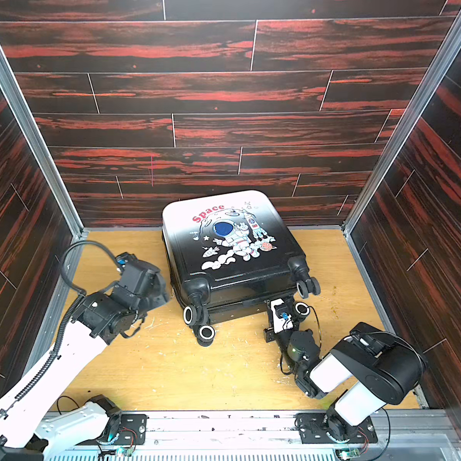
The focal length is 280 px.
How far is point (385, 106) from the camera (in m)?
0.863
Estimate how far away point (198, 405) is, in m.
0.800
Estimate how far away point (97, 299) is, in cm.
49.2
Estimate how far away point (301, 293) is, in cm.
82.1
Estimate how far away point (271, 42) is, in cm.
72.8
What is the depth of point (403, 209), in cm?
91.9
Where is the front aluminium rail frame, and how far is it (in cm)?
(171, 436), 74.7 cm
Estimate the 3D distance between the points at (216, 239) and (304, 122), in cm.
46.6
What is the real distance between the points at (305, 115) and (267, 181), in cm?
25.7
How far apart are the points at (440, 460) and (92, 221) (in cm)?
138.1
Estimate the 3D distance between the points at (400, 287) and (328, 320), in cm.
25.9
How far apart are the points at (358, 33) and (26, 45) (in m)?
0.860
